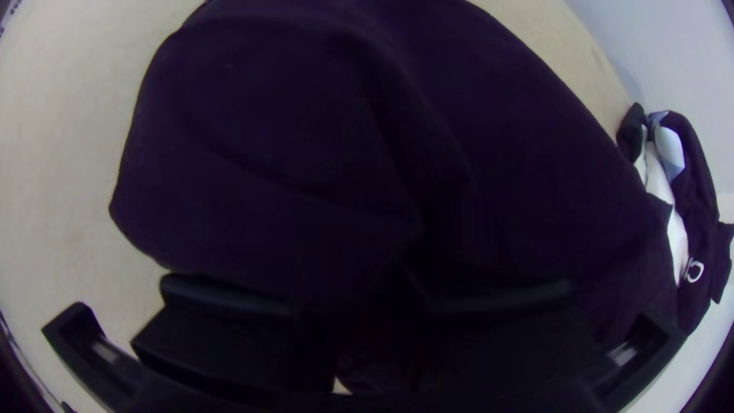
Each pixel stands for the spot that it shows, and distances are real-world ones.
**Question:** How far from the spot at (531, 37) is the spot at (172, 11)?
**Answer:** 0.251 m

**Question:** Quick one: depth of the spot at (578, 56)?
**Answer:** 0.187 m

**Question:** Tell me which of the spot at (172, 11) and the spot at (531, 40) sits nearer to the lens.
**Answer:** the spot at (172, 11)

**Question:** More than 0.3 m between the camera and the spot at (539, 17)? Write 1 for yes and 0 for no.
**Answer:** 0

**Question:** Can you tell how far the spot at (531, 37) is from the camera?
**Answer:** 0.162 m

